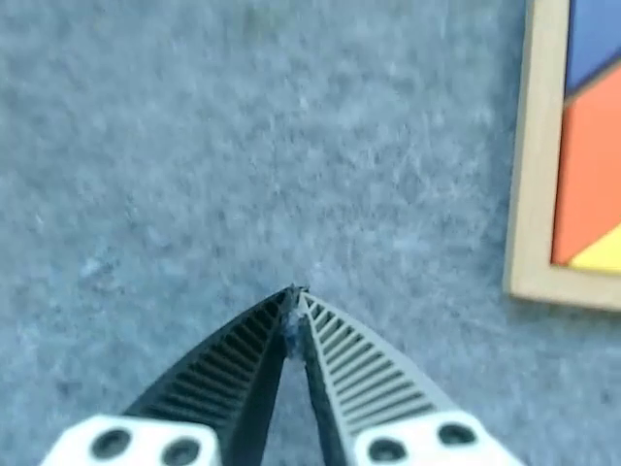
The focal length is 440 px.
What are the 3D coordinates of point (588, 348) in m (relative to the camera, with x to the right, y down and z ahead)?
(0.078, 0.032, 0.123)

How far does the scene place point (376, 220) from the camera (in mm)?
134

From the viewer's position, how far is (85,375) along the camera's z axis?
139mm

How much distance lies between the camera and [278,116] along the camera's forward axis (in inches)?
5.59

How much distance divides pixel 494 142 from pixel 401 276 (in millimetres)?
49

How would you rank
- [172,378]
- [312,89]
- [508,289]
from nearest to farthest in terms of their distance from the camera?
[172,378] < [508,289] < [312,89]

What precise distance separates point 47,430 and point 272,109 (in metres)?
0.12

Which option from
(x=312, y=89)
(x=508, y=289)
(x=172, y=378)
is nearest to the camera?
(x=172, y=378)

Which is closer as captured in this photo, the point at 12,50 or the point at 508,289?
the point at 508,289

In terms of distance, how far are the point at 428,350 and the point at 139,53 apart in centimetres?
13.5

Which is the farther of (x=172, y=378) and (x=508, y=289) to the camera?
(x=508, y=289)

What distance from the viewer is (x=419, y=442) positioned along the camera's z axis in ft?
0.23

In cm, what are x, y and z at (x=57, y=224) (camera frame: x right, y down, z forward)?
(-8.4, -0.3, 14.6)

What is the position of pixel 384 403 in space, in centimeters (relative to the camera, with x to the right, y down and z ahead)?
(1.4, 3.2, 8.4)

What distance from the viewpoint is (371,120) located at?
0.454ft

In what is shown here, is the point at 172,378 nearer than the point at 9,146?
Yes

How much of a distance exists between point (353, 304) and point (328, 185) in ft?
0.12

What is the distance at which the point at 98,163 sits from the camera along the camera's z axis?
0.482 ft

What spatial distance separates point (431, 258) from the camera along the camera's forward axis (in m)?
0.13

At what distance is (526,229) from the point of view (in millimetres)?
120

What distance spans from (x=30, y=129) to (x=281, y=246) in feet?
0.32

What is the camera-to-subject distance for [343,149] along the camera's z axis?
138mm
